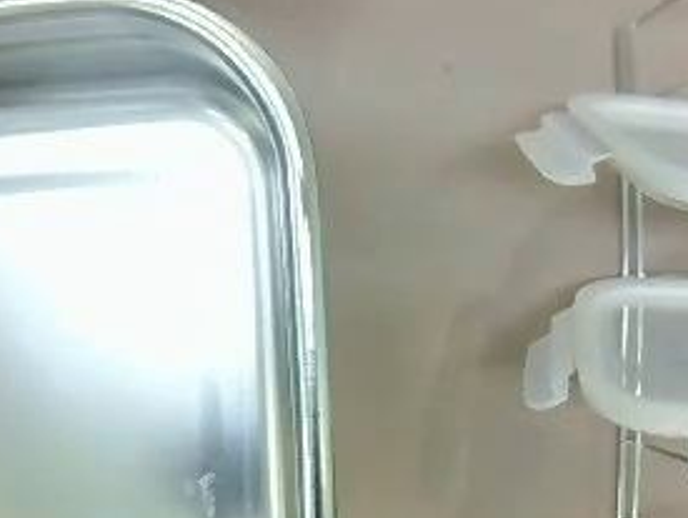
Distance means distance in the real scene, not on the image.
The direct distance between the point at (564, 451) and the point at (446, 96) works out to 17 cm.
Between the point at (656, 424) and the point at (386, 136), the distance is 18 cm.
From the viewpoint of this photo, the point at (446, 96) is 40 cm away.
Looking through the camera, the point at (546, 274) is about 40 cm away.
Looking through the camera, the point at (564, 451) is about 39 cm away.
